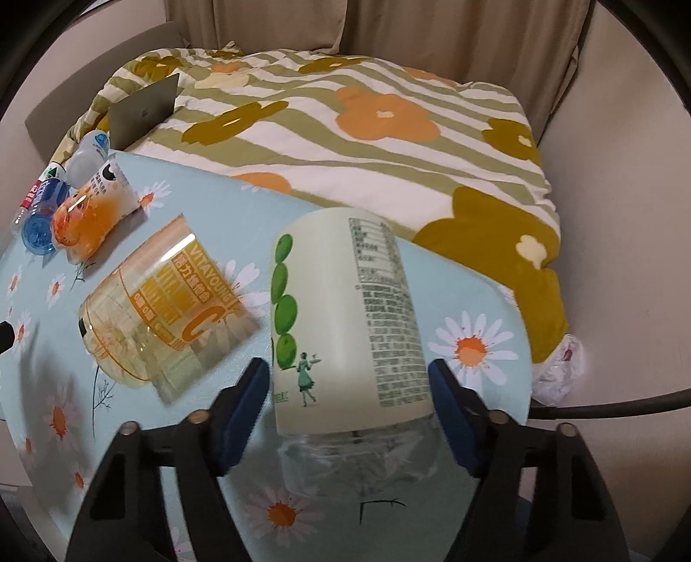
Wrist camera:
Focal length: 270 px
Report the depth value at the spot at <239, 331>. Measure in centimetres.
14cm
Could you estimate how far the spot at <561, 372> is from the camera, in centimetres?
39cm
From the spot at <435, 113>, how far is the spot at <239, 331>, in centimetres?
75cm
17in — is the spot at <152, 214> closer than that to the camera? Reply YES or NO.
YES
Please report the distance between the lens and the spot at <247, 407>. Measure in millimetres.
83mm
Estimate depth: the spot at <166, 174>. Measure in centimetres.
20cm
